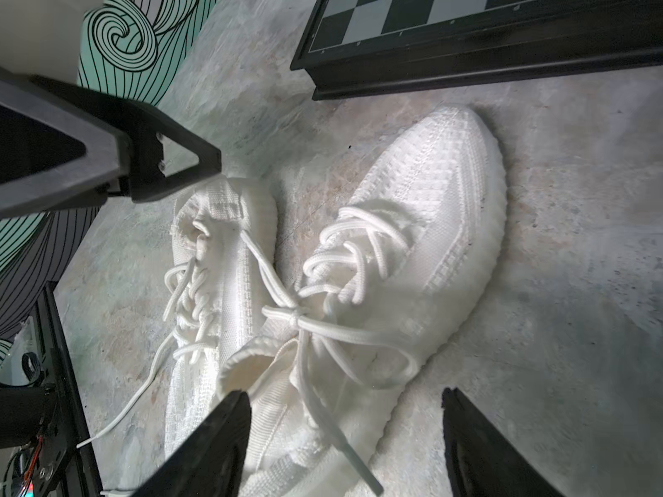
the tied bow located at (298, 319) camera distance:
12.7 cm.
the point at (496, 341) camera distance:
14.5 cm.
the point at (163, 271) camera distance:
35.4 cm.
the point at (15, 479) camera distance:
34.5 cm.
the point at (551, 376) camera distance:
13.0 cm.
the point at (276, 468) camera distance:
12.6 cm.
